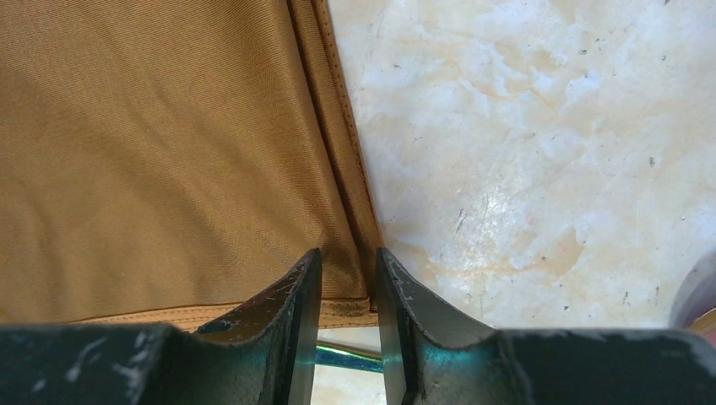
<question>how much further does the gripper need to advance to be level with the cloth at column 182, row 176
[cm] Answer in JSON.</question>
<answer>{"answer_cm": 3.0}</answer>
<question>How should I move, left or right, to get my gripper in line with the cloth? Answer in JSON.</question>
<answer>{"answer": "left"}</answer>
